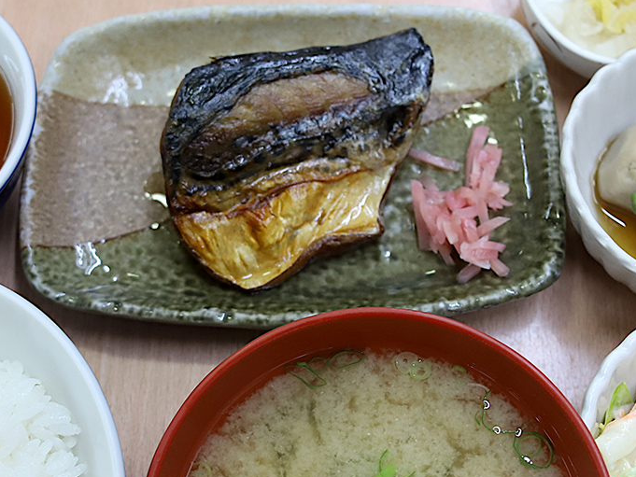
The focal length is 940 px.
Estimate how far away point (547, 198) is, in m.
0.37
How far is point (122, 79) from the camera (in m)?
0.40
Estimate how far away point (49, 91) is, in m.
0.39
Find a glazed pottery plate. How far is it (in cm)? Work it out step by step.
Position in the image: (123, 175)
Endpoints: (24, 180), (558, 153)
Apparent span = sqrt((558 - 24)^2 + (180 - 153)^2) = 535 px
True span: about 21.9 cm
Distance from the camera = focal length * true span / apparent span = 940 * 21.9 / 535 = 38.5 cm
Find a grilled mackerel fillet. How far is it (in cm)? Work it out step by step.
Position in the image: (290, 152)
Endpoints: (180, 235), (430, 49)
Apparent span = sqrt((430 - 180)^2 + (235 - 49)^2) = 312 px
True span: about 12.2 cm
Distance from the camera = focal length * true span / apparent span = 940 * 12.2 / 312 = 36.8 cm
